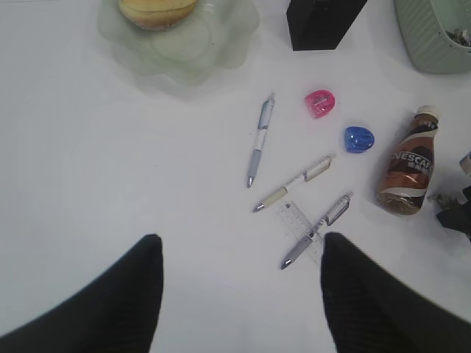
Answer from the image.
Getting the pen at (x=322, y=165) to the bread at (x=154, y=15) means moving it which way on screen, right or left? Format: JSON
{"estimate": "left"}

I need the pink sharpener at (x=321, y=101) at the bread at (x=154, y=15). Do I move it left or right in the picture? Format: JSON
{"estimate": "left"}

To get to the pen at (x=322, y=165), must the plate at (x=210, y=40) move right or left in the picture? Format: JSON
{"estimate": "right"}

The ruler at (x=296, y=224) stays where it is. Does the bread at (x=154, y=15) need to be moved left or right to reach it? Format: JSON
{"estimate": "right"}

